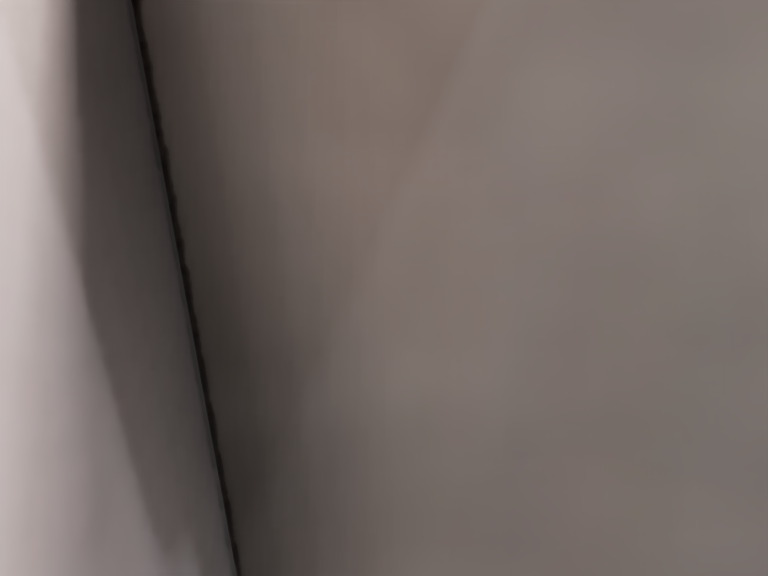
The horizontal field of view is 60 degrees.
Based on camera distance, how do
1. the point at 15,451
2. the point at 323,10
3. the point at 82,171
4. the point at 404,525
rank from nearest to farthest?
1. the point at 15,451
2. the point at 82,171
3. the point at 323,10
4. the point at 404,525

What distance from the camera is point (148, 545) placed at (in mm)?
106

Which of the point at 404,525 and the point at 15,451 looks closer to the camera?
the point at 15,451

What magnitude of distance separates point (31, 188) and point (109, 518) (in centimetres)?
4.6

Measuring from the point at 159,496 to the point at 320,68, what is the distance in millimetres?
79

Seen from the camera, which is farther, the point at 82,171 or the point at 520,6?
the point at 520,6

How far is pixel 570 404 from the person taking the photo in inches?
5.96

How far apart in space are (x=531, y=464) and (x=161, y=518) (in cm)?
8.5

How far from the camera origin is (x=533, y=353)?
0.145 m

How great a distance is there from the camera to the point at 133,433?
103 millimetres

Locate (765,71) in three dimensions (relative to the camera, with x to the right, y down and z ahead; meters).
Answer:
(0.071, -0.040, 0.125)

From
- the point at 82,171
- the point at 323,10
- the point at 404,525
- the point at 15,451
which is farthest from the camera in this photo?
the point at 404,525

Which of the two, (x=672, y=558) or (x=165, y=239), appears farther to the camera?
(x=672, y=558)

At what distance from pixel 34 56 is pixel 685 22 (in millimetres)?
106

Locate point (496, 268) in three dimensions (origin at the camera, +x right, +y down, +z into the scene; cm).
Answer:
(2.3, -0.4, 13.7)

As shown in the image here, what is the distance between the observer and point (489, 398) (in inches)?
5.88

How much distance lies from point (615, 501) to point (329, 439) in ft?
0.237

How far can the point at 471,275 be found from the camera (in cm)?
13.7

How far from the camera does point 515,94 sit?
0.406 feet

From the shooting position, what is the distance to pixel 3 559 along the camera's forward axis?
0.065 metres

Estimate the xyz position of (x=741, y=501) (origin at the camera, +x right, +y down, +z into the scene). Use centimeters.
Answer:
(8.9, 5.3, 16.6)

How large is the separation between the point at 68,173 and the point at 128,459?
4.3cm

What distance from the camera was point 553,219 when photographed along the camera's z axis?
13.4cm
